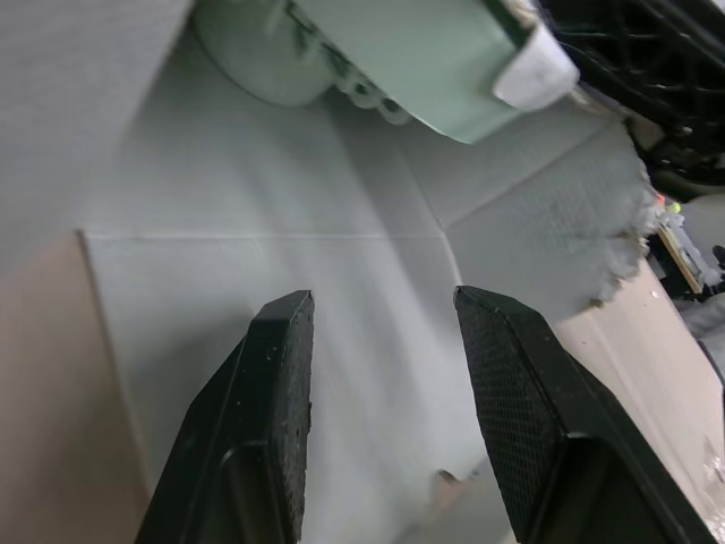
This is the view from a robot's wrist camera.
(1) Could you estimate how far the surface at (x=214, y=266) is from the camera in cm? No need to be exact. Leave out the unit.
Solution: 10
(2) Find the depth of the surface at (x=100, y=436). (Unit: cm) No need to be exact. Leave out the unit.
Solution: 8
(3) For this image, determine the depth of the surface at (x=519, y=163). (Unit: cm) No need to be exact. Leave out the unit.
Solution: 15
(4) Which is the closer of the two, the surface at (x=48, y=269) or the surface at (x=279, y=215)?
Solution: surface at (x=48, y=269)
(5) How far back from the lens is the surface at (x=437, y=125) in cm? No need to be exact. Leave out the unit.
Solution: 9
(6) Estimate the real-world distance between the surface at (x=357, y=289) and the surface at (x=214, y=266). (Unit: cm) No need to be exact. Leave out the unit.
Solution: 4
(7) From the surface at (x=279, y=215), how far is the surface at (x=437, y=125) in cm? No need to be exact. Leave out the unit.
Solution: 5
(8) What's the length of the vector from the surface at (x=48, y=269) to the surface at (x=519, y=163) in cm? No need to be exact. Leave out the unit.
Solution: 14
